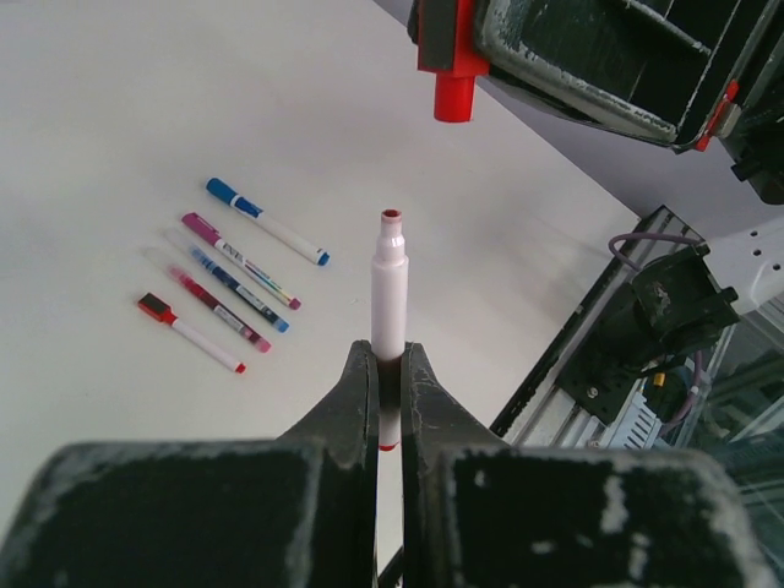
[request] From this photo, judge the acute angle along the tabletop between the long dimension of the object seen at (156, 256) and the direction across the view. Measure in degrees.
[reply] 36
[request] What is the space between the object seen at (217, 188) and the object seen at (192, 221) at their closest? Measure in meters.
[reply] 0.033
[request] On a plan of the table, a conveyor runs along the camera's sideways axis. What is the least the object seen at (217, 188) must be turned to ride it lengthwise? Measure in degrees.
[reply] 29
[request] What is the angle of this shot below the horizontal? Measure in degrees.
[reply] 54
